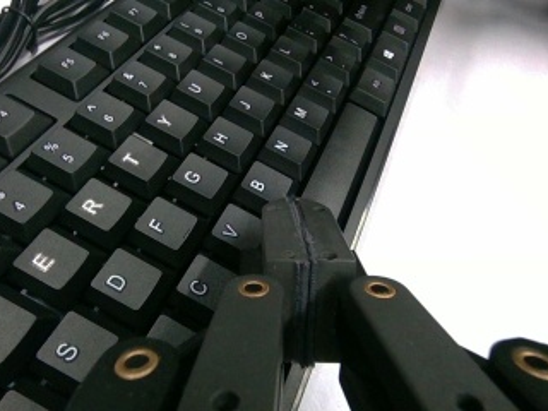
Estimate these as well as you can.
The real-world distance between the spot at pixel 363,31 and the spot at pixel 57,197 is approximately 6.1 in.
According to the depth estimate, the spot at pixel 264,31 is 6.4 in from the camera.
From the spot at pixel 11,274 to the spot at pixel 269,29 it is 5.3 in.
